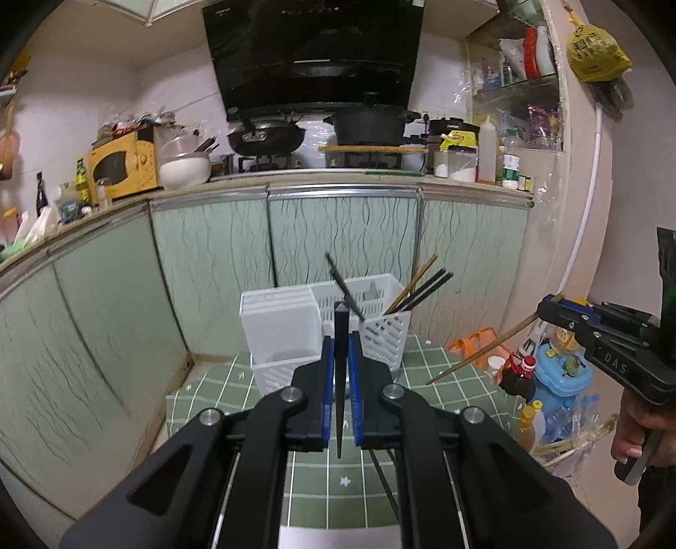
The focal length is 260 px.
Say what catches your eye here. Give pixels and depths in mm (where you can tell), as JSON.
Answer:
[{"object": "black chopstick", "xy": [340, 380]}, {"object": "wok", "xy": [266, 137], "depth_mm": 797}, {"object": "white utensil holder", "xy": [321, 330]}, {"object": "yellow microwave", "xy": [123, 165]}, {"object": "green checked table", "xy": [321, 486], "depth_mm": 267}]

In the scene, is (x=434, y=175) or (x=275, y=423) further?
(x=434, y=175)

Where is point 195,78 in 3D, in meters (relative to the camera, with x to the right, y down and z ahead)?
(-0.791, -1.119, 0.941)

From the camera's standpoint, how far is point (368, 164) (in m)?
0.977

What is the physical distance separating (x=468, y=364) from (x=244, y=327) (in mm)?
435

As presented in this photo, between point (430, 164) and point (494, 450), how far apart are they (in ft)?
3.673

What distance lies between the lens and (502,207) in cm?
71.7

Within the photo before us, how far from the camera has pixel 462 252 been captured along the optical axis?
0.781m

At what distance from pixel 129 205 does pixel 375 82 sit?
3.590 ft

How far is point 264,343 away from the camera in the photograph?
1.145 ft

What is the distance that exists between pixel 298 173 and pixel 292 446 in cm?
76.0

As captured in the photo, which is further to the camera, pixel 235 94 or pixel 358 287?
pixel 235 94

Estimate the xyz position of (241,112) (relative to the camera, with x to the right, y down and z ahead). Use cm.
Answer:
(-28.3, -49.2, 60.5)

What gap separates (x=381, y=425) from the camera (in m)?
0.066

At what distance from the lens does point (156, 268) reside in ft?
2.571

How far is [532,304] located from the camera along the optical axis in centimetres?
74.5

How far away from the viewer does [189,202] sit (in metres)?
0.708

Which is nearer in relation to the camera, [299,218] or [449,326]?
[299,218]
